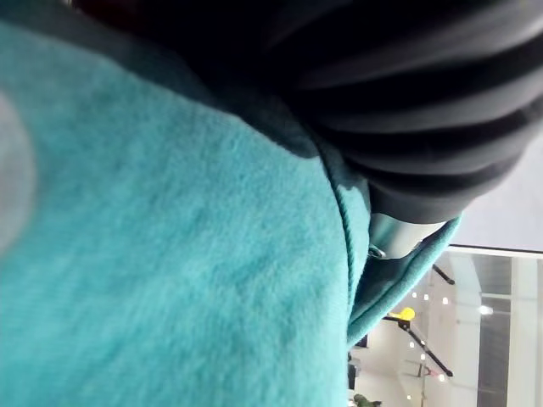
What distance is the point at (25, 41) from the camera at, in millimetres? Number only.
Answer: 51
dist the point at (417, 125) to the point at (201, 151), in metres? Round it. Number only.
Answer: 0.07
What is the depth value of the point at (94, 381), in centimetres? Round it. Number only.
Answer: 6
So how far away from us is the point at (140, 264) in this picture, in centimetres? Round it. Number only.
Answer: 6
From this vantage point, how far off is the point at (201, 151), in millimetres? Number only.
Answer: 72
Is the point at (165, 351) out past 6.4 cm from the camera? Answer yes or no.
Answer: Yes
